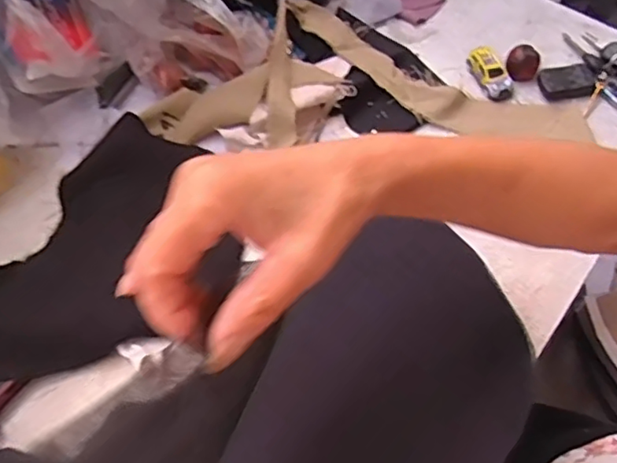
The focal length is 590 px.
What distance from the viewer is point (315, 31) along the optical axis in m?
0.647

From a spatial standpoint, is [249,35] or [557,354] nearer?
[249,35]

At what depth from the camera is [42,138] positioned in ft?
2.113

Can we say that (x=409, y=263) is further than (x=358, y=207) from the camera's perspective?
Yes

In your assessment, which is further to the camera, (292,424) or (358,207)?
(292,424)

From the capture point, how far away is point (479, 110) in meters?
0.592

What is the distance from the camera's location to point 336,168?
0.256 metres

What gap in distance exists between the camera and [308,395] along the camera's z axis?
37.1 cm

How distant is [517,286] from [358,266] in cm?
17.6

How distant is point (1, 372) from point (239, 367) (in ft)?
1.088

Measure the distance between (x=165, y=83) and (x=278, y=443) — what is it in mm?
397

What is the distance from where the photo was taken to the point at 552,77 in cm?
58.9

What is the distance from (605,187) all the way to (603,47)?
375 mm

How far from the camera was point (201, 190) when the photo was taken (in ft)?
0.783

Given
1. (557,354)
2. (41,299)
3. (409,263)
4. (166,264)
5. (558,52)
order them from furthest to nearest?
1. (557,354)
2. (558,52)
3. (41,299)
4. (409,263)
5. (166,264)

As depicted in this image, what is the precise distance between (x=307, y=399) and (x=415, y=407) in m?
0.068

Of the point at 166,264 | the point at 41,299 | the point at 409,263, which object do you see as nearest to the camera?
the point at 166,264

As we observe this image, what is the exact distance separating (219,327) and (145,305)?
29 millimetres

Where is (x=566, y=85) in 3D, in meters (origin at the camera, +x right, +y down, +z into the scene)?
(0.265, -0.150, 0.580)

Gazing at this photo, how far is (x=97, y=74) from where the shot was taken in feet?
2.186

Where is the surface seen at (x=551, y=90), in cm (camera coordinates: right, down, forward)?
(25.1, -14.7, 58.7)

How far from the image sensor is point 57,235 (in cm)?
57.2

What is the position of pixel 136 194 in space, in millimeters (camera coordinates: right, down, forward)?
(-155, -33, 583)
